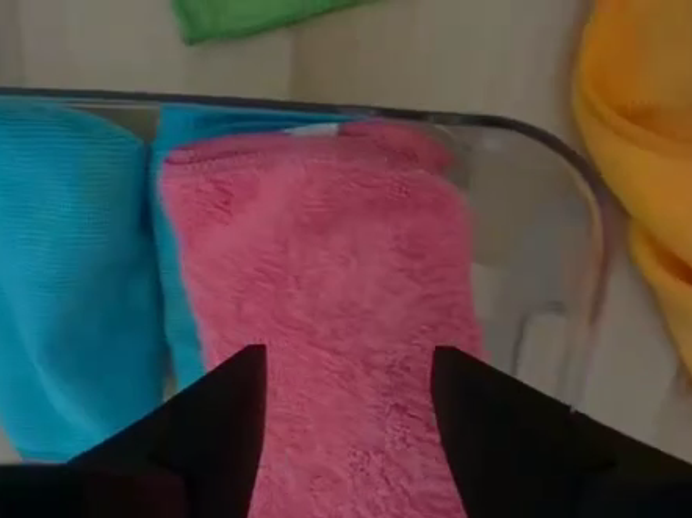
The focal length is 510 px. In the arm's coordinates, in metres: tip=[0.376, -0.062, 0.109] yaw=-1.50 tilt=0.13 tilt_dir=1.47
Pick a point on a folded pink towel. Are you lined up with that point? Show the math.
Folded pink towel: pixel (334, 298)
Going straight down, the gripper lands at: (366, 321)
Offset right in the image ≈ -0.010 m
Offset up in the image ≈ 0.005 m
Image right, in the arm's axes = (cos(yaw), sin(yaw)) = (cos(-1.50), sin(-1.50)) = (0.071, -0.997)
Image up, in the arm's axes = (-sin(yaw), cos(yaw)) = (0.997, 0.071)
Move = offset right × image right + offset up × image up = -0.010 × (0.071, -0.997) + 0.005 × (0.997, 0.071) = (0.004, 0.010) m
Goal = tip + move = (0.376, -0.062) + (0.004, 0.010) = (0.380, -0.052) m
Length of the move = √(0.004² + 0.010²) = 0.011 m
Lined up (within 0.02 m)? 0.011 < 0.02, so yes
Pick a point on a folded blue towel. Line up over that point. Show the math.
Folded blue towel: pixel (14, 235)
Going straight down, the gripper lands at: (366, 321)
Offset right in the image ≈ -0.122 m
Offset up in the image ≈ 0.015 m
Image right, in the arm's axes = (cos(yaw), sin(yaw)) = (cos(-1.50), sin(-1.50)) = (0.071, -0.997)
Image up, in the arm's axes = (-sin(yaw), cos(yaw)) = (0.997, 0.071)
Move = offset right × image right + offset up × image up = -0.122 × (0.071, -0.997) + 0.015 × (0.997, 0.071) = (0.006, 0.123) m
Goal = tip + move = (0.376, -0.062) + (0.006, 0.123) = (0.382, 0.061) m
Length of the move = √(0.006² + 0.123²) = 0.123 m
Lined up already (within 0.02 m)? 0.123 ≥ 0.02, so no
